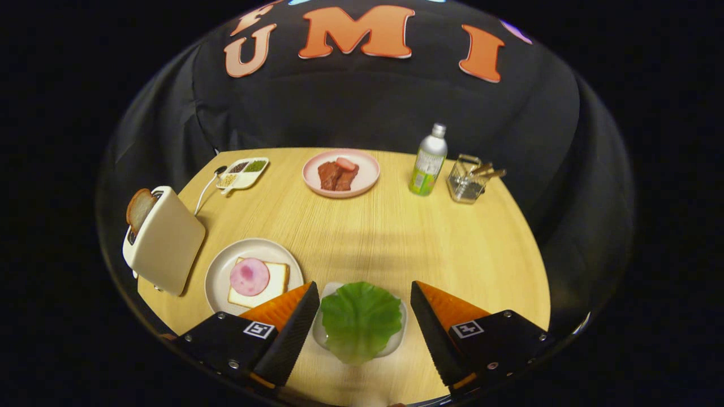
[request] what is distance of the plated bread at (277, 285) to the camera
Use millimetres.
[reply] That's 257 millimetres.
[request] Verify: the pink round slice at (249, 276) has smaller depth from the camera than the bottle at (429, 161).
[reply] Yes.
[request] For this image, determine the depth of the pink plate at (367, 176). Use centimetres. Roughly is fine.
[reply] Roughly 50 centimetres from the viewpoint.
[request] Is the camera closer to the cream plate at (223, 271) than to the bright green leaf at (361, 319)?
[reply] No.
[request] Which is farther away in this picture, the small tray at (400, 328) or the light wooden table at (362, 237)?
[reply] The light wooden table is the more distant one.
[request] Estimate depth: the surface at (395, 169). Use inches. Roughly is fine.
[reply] 21 inches or so.
